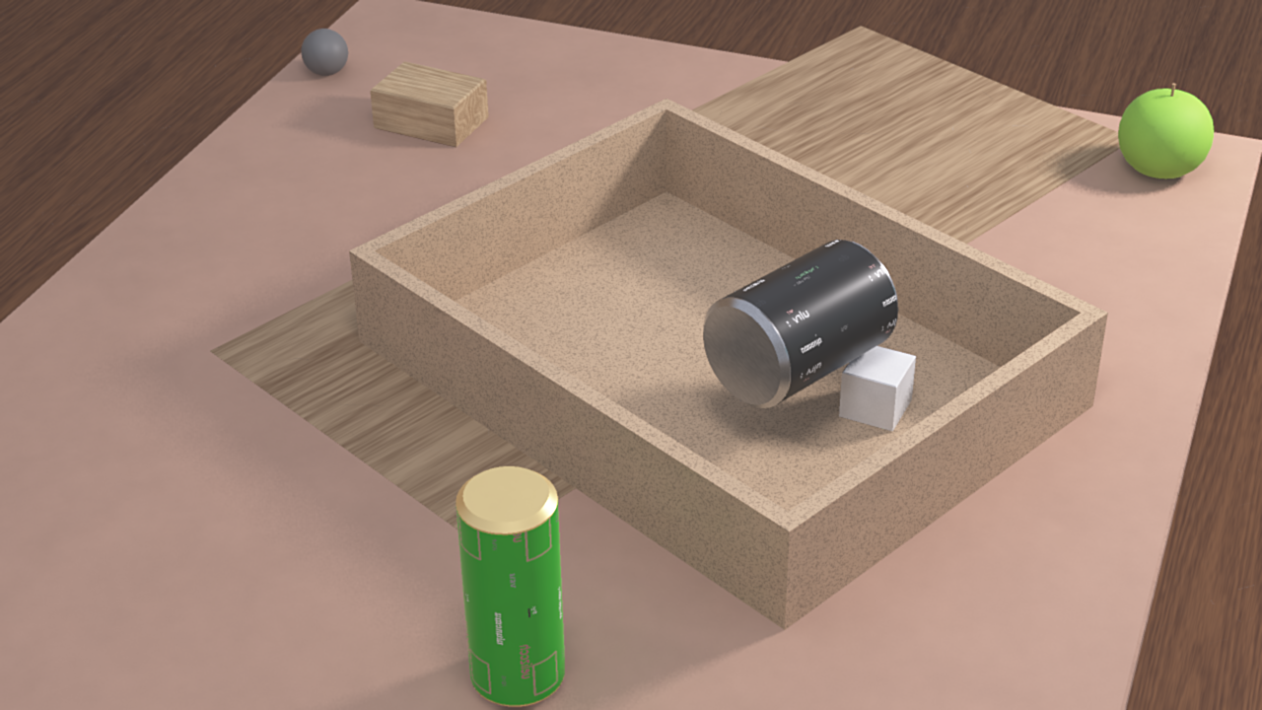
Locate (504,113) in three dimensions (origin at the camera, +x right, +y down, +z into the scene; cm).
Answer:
(-10.5, -19.9, 161.9)

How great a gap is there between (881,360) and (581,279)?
25.3cm

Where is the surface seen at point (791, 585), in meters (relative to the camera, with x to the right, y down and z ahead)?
(0.091, 0.130, 1.107)

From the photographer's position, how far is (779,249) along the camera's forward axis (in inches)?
56.71

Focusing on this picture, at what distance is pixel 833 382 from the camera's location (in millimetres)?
1310

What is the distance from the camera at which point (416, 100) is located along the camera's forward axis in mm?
1565

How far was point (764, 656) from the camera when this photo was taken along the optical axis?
1108 mm

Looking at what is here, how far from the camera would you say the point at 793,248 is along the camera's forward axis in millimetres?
1429

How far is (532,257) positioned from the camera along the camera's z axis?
56.41 inches

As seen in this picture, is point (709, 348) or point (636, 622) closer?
point (636, 622)

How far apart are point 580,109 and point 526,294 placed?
27.7 centimetres

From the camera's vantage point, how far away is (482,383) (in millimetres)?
1259

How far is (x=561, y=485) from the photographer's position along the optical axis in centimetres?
123.1

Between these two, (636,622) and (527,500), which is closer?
(527,500)

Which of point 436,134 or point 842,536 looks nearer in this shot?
point 842,536

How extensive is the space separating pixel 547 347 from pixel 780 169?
0.22 meters

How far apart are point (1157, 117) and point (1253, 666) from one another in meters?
0.84
